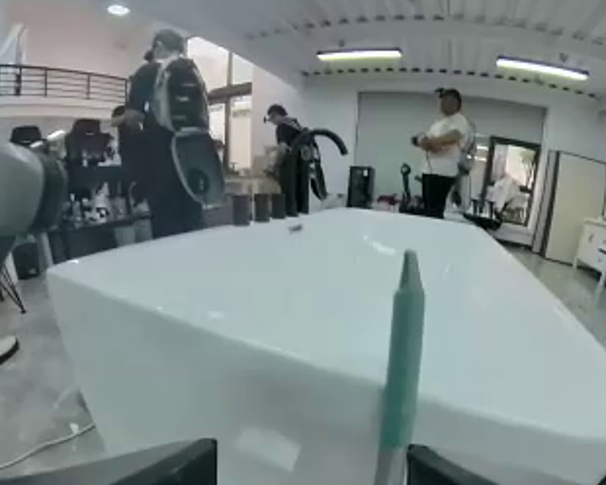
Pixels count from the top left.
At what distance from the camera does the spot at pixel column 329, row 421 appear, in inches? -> 7.3 inches
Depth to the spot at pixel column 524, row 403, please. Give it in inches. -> 5.5 inches
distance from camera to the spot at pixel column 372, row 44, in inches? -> 155.6 inches
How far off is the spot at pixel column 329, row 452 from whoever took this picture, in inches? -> 7.5 inches
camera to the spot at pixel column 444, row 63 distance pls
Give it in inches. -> 169.9 inches
